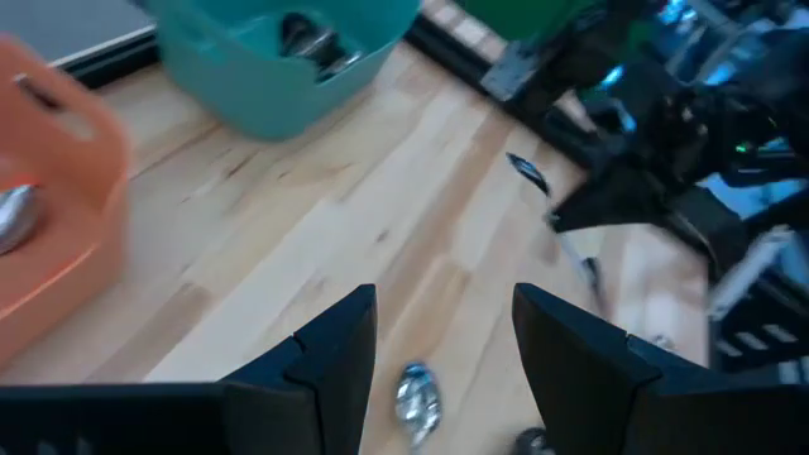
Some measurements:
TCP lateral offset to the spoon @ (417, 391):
Left 3 mm.
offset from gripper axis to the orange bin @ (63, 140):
Left 246 mm, up 19 mm.
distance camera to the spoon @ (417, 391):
347 mm.
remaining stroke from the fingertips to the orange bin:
183 mm.
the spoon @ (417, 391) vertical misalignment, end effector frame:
Down 190 mm.
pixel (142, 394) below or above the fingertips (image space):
Below.
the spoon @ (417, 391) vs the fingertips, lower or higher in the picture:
Lower.
